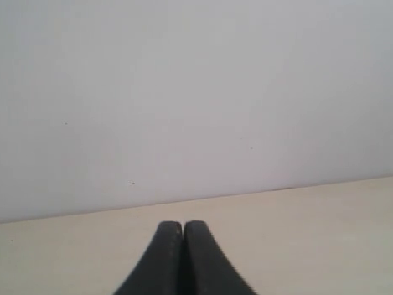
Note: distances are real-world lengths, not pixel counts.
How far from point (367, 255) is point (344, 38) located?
303 millimetres

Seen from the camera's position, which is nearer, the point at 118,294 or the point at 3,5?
the point at 118,294

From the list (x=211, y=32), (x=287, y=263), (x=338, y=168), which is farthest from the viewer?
(x=338, y=168)

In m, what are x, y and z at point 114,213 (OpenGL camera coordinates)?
(-0.141, -0.112, -0.705)

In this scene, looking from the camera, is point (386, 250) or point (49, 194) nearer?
point (386, 250)

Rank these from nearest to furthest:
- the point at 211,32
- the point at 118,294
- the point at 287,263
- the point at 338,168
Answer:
the point at 118,294, the point at 287,263, the point at 211,32, the point at 338,168

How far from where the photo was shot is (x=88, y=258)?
22.95 inches

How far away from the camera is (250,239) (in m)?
0.578

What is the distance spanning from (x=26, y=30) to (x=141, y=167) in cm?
27.4

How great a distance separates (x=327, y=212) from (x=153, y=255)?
57.3 cm

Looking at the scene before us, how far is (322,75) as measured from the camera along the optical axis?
0.632 meters

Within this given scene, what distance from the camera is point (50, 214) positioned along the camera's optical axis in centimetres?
73.0

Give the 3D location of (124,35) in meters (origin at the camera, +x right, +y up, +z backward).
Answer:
(-0.105, 0.163, -0.594)

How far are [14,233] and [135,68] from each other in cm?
34.2

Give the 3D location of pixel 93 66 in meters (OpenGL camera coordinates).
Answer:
(-0.155, 0.122, -0.614)

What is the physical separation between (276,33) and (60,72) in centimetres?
32.5

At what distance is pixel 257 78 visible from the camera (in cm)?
63.1

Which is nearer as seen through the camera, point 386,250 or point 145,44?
point 386,250

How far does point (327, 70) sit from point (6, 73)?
1.588 feet

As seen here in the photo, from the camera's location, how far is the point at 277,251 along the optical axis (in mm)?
543

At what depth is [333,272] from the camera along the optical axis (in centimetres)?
49.4

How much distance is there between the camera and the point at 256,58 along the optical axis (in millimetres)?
616

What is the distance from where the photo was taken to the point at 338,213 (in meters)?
0.619
